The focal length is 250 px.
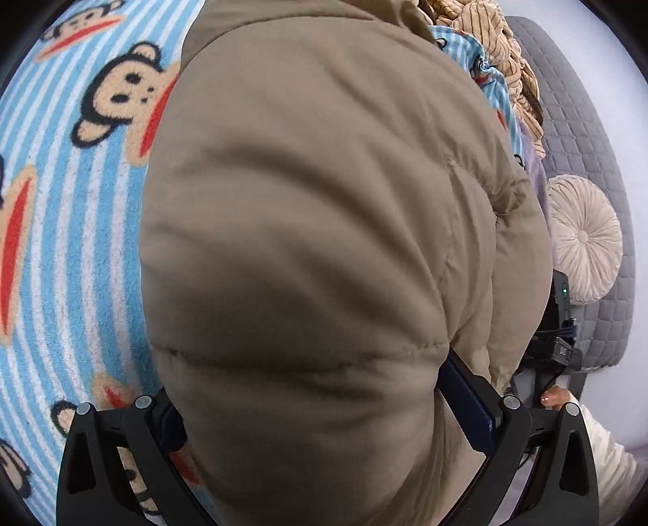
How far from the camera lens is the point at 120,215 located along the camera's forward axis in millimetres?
81

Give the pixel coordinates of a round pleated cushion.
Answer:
(585, 239)

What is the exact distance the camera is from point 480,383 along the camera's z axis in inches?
2.92

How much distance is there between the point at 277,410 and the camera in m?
0.062

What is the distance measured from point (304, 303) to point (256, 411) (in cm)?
3.5

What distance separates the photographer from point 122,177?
0.262 feet

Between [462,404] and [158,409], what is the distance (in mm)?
108

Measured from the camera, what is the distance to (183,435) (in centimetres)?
6.5

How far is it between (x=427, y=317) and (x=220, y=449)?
0.081 m

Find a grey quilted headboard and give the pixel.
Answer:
[583,134]

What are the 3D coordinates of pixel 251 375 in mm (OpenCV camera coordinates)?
(-21, 27, 63)

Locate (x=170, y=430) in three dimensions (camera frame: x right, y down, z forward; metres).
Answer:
(-0.051, 0.050, 0.058)

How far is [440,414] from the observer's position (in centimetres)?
10.2

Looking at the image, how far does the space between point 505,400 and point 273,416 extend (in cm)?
7.7

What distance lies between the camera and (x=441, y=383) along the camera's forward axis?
0.095 metres

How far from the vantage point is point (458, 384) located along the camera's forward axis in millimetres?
81

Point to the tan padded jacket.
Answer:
(316, 211)

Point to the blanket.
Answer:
(68,226)
